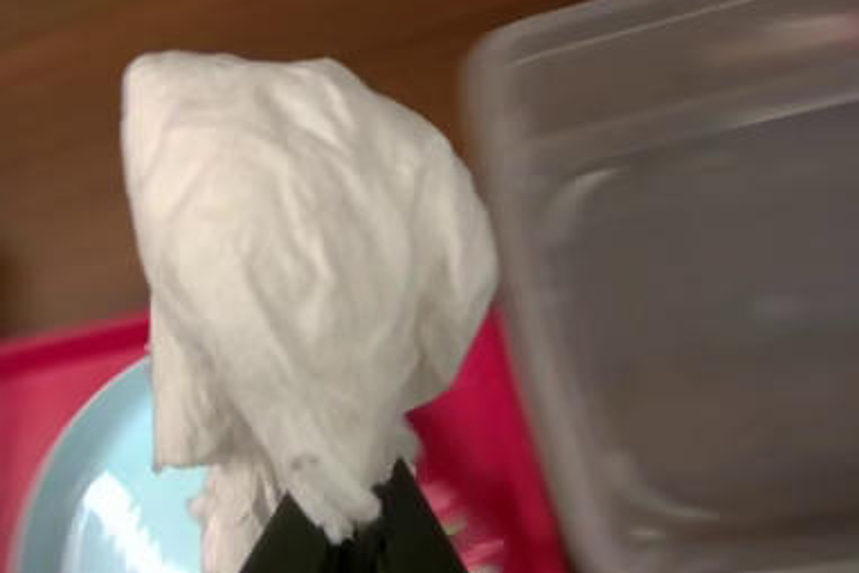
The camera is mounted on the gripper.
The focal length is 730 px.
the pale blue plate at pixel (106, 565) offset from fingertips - Left by 10.7 cm, down by 19.6 cm, forward by 15.1 cm.
